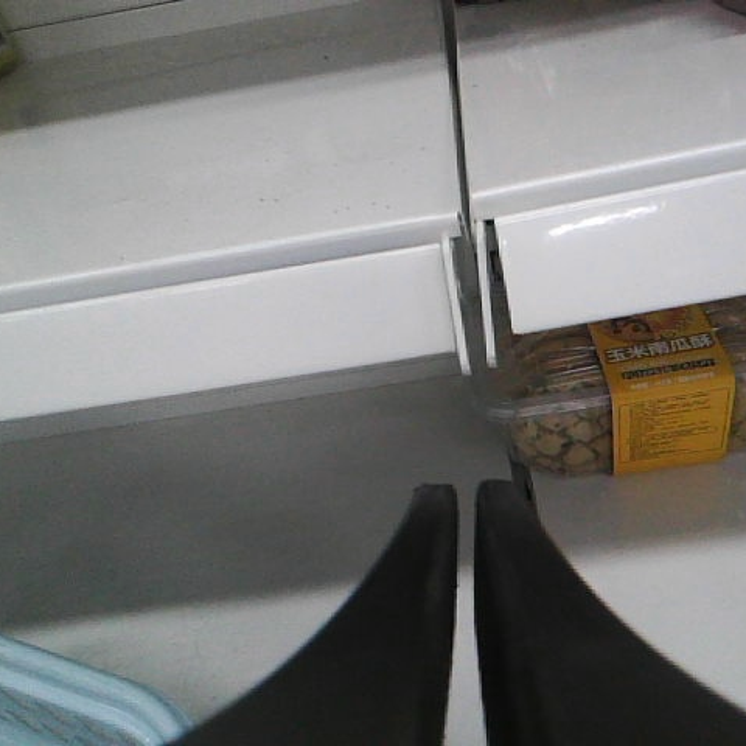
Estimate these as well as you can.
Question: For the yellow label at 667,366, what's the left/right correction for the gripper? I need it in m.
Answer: Right: 0.126 m.

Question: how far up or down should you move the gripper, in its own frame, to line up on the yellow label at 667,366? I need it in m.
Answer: Down: 0.108 m.

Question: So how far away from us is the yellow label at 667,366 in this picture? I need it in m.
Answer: Approx. 0.467 m.

